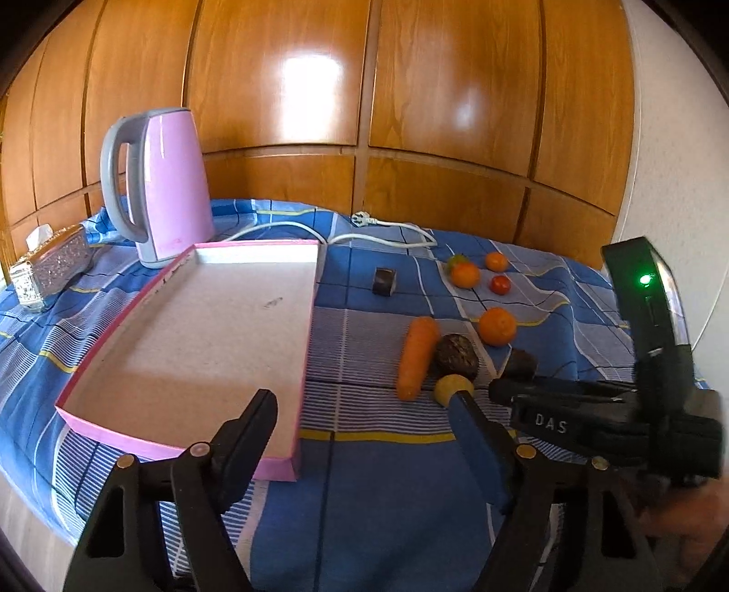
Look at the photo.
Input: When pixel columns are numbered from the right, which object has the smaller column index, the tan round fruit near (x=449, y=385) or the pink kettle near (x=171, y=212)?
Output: the tan round fruit
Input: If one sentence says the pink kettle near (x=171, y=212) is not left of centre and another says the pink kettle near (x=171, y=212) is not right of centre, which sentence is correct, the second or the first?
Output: the second
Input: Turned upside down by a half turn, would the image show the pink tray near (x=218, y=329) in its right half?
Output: yes
